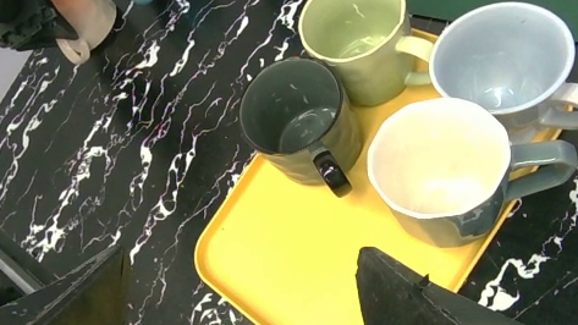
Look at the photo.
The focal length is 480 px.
To line the gripper up with the yellow tray located at <282, 242>, it needs to move 3.5 cm right.
For the fingertips to be even with the mug located at <353, 26>, the arm must advance 31.4 cm.
The lateral offset of the mug located at <353, 26> from the gripper fingertips is 9.9 cm right.
Along where the gripper points, the separation between its tips and the yellow tray located at <282, 242> is 17.2 cm.
